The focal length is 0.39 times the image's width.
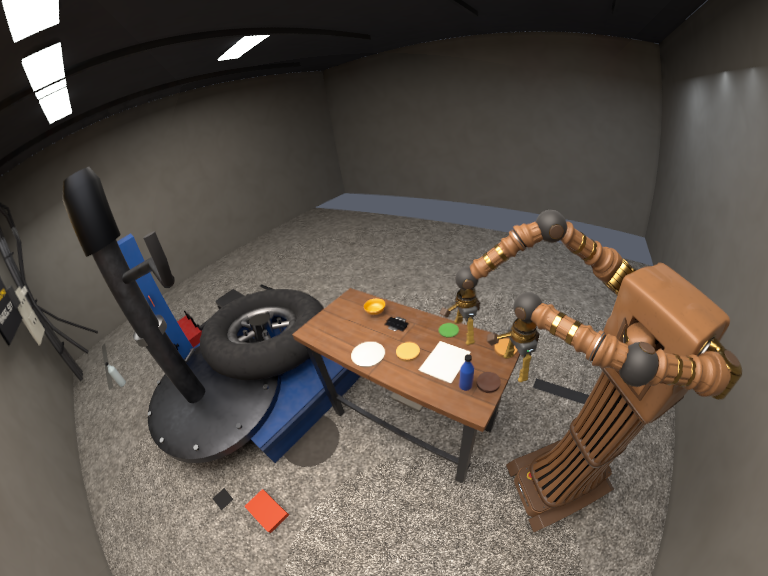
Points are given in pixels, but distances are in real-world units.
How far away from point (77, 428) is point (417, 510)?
12.064 feet

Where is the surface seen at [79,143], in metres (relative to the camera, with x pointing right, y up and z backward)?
(-4.306, 2.043, -2.268)

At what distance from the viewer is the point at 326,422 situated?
1.96 metres

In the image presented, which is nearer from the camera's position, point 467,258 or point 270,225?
point 467,258

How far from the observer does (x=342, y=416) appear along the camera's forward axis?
2.00 meters

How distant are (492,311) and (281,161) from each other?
488.1cm

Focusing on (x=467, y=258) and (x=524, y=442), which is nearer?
(x=524, y=442)

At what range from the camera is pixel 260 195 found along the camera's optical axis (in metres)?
5.20

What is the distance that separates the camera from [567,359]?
81.04 inches

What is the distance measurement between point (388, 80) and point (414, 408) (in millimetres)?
5493

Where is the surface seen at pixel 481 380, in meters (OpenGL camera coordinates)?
(0.399, -0.379, -1.142)

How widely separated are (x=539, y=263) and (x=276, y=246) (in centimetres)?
402.9

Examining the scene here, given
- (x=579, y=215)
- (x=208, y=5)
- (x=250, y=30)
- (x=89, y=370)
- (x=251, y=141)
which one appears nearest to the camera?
(x=208, y=5)

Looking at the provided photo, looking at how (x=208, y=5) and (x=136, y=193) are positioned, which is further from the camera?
(x=136, y=193)

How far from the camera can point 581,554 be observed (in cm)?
88.7

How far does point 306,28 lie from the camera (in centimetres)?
243.0

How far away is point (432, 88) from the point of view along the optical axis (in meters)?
4.36

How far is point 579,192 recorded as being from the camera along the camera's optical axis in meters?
3.87

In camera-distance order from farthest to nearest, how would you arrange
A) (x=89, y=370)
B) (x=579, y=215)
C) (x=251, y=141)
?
(x=251, y=141)
(x=579, y=215)
(x=89, y=370)

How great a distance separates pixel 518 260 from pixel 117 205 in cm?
569.6

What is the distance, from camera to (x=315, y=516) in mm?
1377

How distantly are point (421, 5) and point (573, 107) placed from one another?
2.64m

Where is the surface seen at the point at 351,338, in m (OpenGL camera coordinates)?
(-0.165, -0.257, -1.501)
